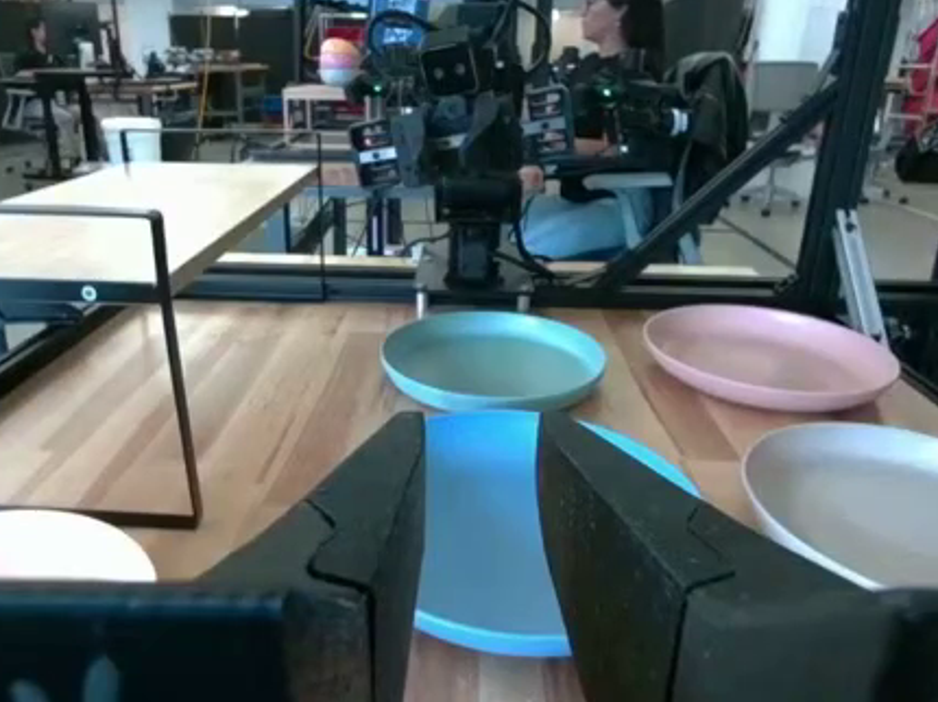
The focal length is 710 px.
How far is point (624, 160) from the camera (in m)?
2.085
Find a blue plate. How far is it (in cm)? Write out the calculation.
Location: (472, 360)
Edges: (382, 361), (605, 361)
Size in the image = 605 - 382 = 223 px
True size ~ 18.4 cm
Distance from the camera = focal length * true size / size in the image = 710 * 18.4 / 223 = 58.6 cm
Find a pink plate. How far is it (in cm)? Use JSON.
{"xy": [766, 358], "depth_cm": 63.9}
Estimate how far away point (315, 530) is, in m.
0.067
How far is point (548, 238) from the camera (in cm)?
222.0
